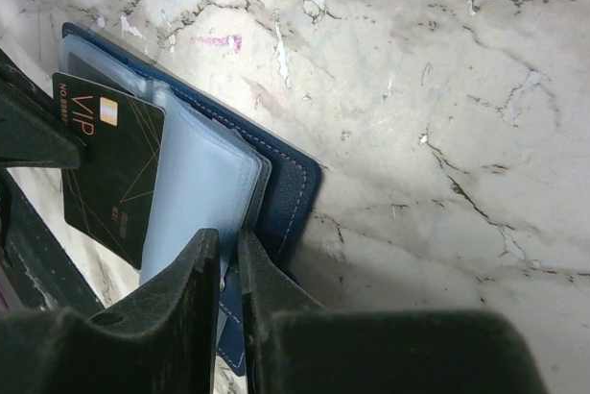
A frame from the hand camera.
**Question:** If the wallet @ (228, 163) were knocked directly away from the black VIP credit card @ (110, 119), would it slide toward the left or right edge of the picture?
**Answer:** Right

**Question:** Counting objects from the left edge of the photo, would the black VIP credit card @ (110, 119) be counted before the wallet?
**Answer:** Yes

